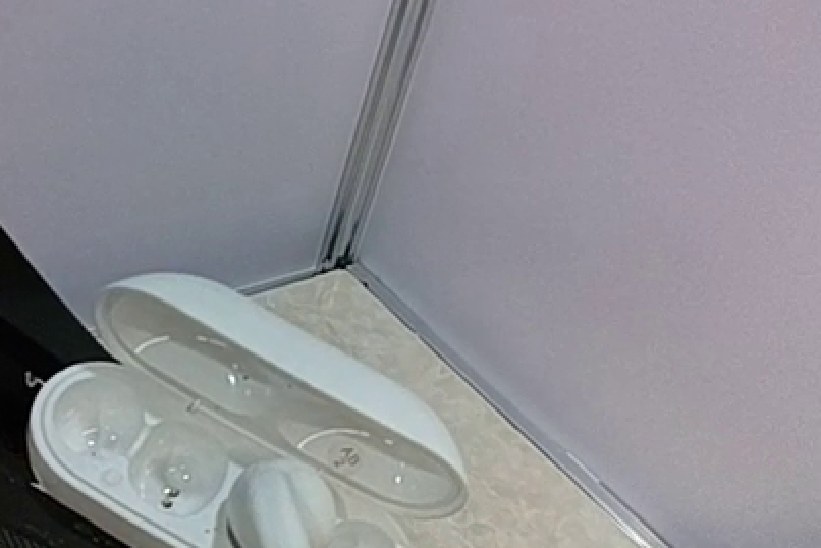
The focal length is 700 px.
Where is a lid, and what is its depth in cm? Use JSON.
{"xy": [259, 375], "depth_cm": 10.4}
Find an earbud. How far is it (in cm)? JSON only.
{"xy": [282, 514], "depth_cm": 9.3}
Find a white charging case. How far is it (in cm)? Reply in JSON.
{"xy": [141, 443], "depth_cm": 10.1}
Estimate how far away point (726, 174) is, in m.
0.480
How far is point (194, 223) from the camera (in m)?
0.689
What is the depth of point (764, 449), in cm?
48.1
